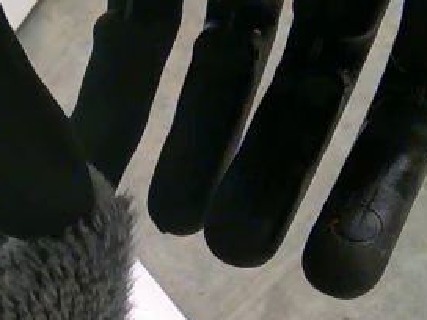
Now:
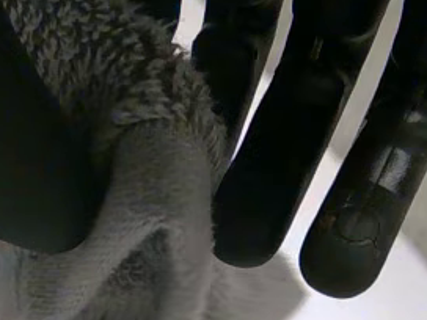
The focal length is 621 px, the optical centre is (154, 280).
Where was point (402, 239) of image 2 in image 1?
out of view
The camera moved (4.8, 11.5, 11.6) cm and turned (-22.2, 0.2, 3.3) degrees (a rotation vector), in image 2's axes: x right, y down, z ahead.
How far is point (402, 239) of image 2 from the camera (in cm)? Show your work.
Match in image 1: out of view, so can't triangulate
Estimated depth ≈ 62.1 cm
